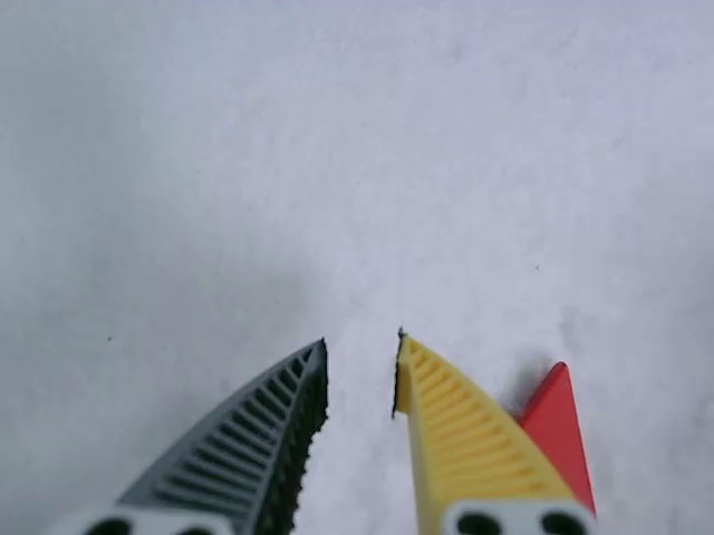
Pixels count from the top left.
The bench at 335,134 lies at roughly 7.3 inches from the camera.
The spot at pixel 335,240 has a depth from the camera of 6.9 inches.
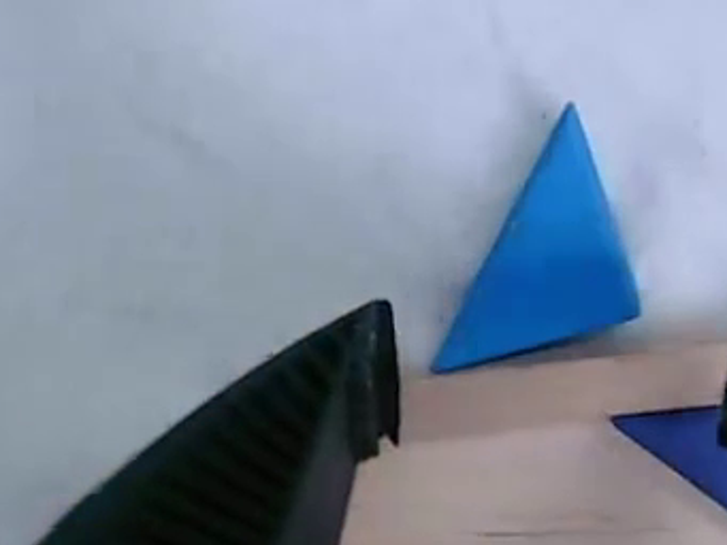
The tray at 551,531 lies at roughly 6.3 inches from the camera.
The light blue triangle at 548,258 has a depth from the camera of 5.5 inches.
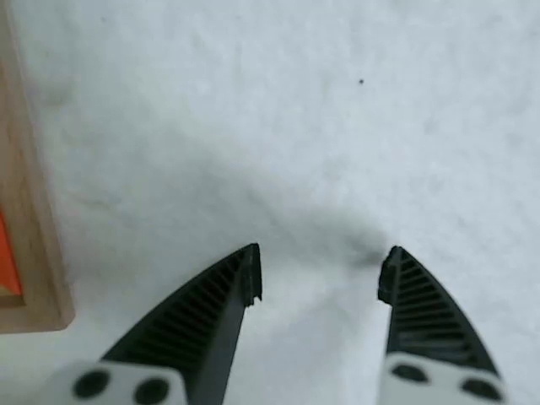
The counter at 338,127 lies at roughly 4.6 inches from the camera.
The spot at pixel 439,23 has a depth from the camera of 4.3 inches.
